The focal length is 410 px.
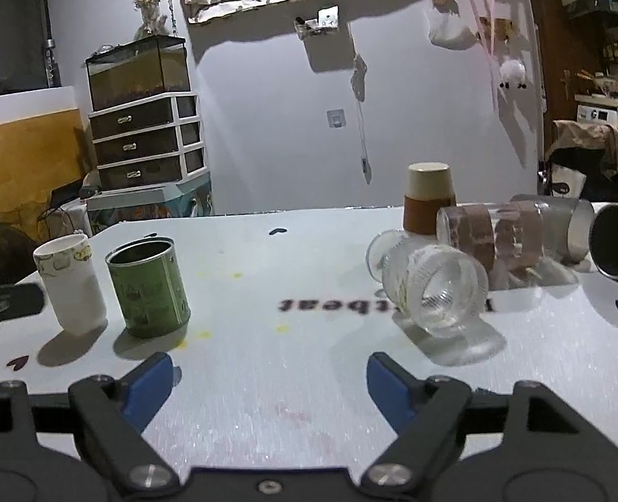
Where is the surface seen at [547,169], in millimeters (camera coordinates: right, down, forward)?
(788, -265, 1156)

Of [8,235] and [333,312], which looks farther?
[8,235]

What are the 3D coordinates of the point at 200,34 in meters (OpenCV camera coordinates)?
(-0.359, -0.748, 1.222)

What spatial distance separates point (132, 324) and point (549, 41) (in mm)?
3573

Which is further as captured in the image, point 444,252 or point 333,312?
point 333,312

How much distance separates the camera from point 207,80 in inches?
50.63

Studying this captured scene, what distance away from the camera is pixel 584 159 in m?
1.066

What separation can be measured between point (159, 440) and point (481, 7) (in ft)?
4.324

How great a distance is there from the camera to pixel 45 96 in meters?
1.237

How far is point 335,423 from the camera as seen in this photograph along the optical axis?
25.8 centimetres

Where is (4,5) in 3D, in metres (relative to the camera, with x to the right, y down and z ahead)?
(-1.153, -0.979, 1.031)

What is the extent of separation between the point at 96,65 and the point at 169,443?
133.7 centimetres

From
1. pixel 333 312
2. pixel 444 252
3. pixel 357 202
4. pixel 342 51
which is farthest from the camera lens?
pixel 357 202

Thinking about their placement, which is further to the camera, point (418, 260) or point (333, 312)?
point (333, 312)

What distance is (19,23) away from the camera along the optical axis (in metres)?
1.127

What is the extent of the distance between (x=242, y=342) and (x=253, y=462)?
0.473 feet

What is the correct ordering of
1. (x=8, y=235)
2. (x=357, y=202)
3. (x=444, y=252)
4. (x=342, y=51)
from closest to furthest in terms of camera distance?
(x=444, y=252) → (x=8, y=235) → (x=342, y=51) → (x=357, y=202)

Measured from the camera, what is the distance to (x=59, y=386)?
1.008ft

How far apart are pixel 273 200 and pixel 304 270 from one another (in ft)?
3.034

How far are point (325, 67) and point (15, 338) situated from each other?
113.6cm

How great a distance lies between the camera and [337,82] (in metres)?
1.210

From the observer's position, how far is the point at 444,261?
0.311 meters

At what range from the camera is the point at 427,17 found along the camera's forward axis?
1066 mm
